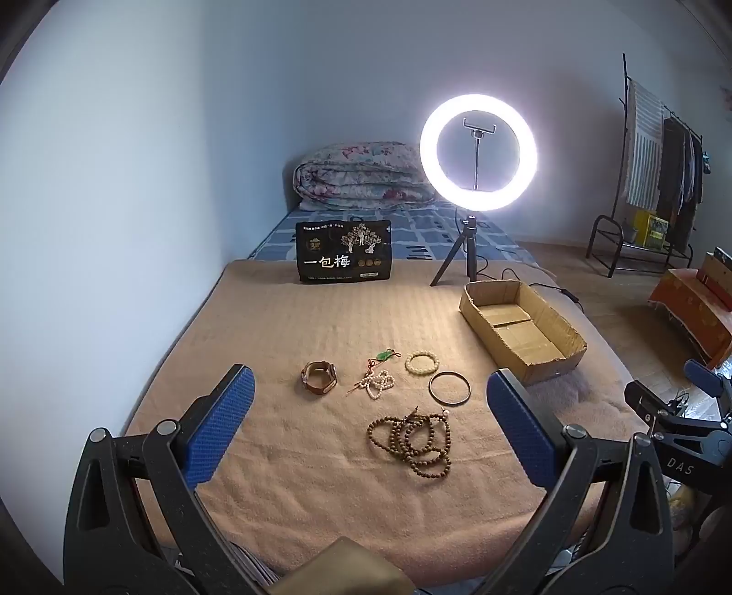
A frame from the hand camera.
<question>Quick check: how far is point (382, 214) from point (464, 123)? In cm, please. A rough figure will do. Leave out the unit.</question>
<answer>81</answer>
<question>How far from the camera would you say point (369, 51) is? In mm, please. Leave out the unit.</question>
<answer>1267</answer>
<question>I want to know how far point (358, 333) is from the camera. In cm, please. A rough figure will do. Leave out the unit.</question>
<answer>55</answer>
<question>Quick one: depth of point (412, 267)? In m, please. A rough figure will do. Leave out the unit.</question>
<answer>0.79</answer>
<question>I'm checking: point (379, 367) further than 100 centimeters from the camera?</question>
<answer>No.</answer>
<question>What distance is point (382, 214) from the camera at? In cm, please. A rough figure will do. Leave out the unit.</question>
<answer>129</answer>
